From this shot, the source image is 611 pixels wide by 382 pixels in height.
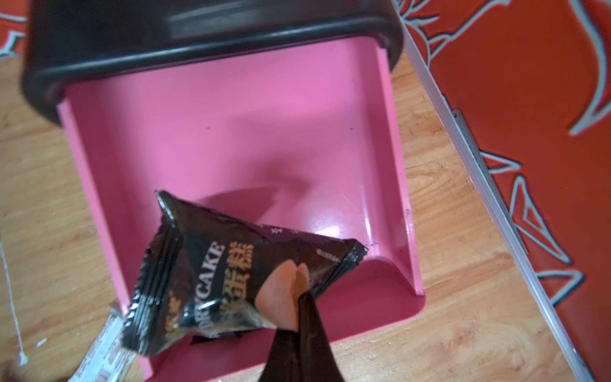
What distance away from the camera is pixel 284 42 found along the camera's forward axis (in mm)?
100

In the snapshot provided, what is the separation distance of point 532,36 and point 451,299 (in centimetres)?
28.4

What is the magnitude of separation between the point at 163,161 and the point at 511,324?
381 mm

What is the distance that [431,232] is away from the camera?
10.38 inches

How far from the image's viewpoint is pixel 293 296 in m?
0.081

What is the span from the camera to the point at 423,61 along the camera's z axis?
15.14 inches

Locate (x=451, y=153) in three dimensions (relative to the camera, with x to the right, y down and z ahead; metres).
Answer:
(0.205, -0.042, 0.288)

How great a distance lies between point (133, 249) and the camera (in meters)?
0.129

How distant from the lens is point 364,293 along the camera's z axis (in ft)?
0.483

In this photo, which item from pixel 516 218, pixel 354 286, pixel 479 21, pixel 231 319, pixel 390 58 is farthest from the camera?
pixel 516 218

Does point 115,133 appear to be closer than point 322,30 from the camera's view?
No

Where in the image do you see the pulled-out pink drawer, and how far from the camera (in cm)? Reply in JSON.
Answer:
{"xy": [401, 199], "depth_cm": 12.9}

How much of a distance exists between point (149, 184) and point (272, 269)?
10.9cm

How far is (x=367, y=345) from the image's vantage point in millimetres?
232

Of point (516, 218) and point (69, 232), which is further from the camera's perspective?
point (516, 218)

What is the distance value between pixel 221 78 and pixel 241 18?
0.164ft

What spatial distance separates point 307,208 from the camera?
0.503 feet

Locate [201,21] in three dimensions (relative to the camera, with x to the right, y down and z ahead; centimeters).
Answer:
(-4.5, -7.1, 9.9)
